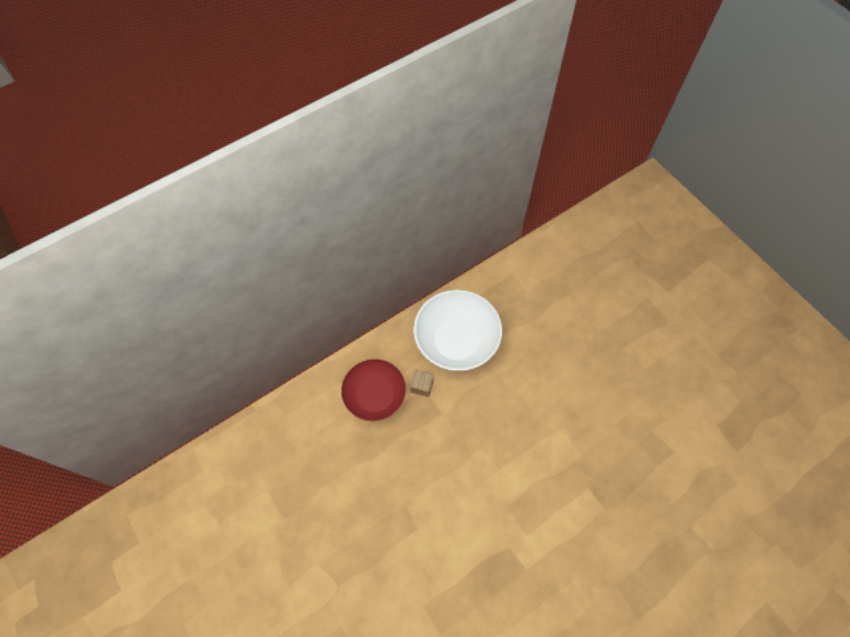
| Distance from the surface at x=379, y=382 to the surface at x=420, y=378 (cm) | 8.6 |
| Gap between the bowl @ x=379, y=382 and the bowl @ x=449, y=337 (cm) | 5.4 |
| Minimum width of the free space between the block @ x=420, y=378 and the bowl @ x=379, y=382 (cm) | 0.8 |
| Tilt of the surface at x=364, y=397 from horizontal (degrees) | 1 |
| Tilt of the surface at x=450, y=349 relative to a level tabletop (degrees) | 1 |
